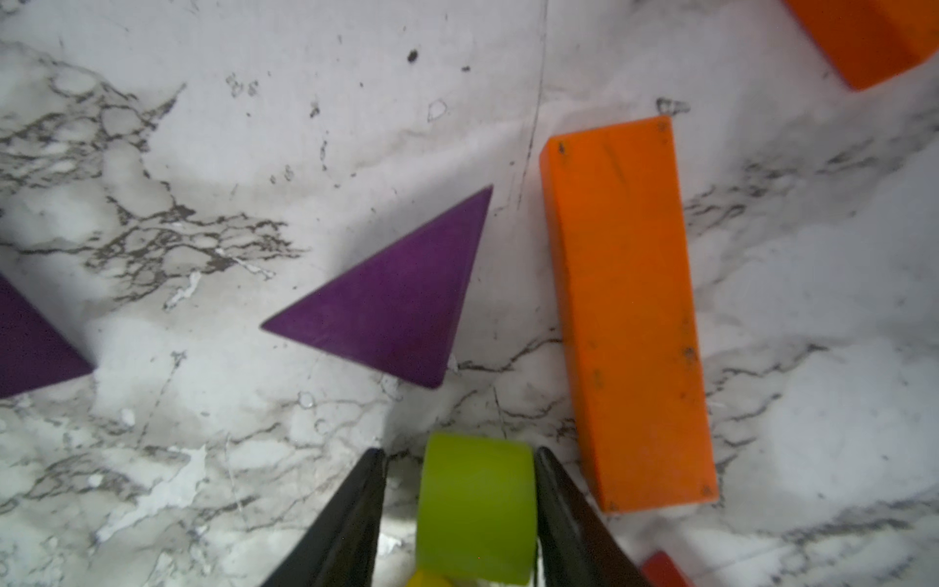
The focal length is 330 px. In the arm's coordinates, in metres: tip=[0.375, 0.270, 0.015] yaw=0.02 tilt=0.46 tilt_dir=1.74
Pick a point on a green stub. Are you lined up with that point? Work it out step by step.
Green stub: at (478, 508)
Going straight down, the gripper lands at: (460, 473)
Offset right in the image ≈ 0.005 m
Offset up in the image ≈ 0.002 m
Image right, in the arm's axes = (cos(yaw), sin(yaw)) = (cos(0.02), sin(0.02)) = (1.000, 0.020)
Image up, in the arm's axes = (-sin(yaw), cos(yaw)) = (-0.020, 1.000)
Move = offset right × image right + offset up × image up = 0.005 × (1.000, 0.020) + 0.002 × (-0.020, 1.000) = (0.005, 0.002) m
Goal = tip + move = (0.375, 0.270) + (0.005, 0.002) = (0.380, 0.272) m
Distance to move = √(0.005² + 0.002²) = 0.005 m
Lined up (within 0.02 m)? 0.005 < 0.02, so yes
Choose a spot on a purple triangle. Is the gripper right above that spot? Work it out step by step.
Purple triangle: at (396, 299)
Going straight down, the gripper lands at: (460, 473)
Offset right in the image ≈ -0.012 m
Offset up in the image ≈ 0.048 m
Image right, in the arm's axes = (cos(yaw), sin(yaw)) = (cos(0.02), sin(0.02)) = (1.000, 0.020)
Image up, in the arm's axes = (-sin(yaw), cos(yaw)) = (-0.020, 1.000)
Move = offset right × image right + offset up × image up = -0.012 × (1.000, 0.020) + 0.048 × (-0.020, 1.000) = (-0.013, 0.048) m
Goal = tip + move = (0.375, 0.270) + (-0.013, 0.048) = (0.362, 0.318) m
Distance to move = √((-0.013)² + 0.048²) = 0.050 m
Lined up (within 0.02 m)? 0.050 ≥ 0.02, so no
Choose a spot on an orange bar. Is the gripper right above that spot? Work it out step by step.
Orange bar: at (630, 315)
Going straight down, the gripper lands at: (460, 473)
Offset right in the image ≈ 0.041 m
Offset up in the image ≈ 0.045 m
Image right, in the arm's axes = (cos(yaw), sin(yaw)) = (cos(0.02), sin(0.02)) = (1.000, 0.020)
Image up, in the arm's axes = (-sin(yaw), cos(yaw)) = (-0.020, 1.000)
Move = offset right × image right + offset up × image up = 0.041 × (1.000, 0.020) + 0.045 × (-0.020, 1.000) = (0.040, 0.046) m
Goal = tip + move = (0.375, 0.270) + (0.040, 0.046) = (0.415, 0.316) m
Distance to move = √(0.040² + 0.046²) = 0.061 m
Lined up (within 0.02 m)? 0.061 ≥ 0.02, so no
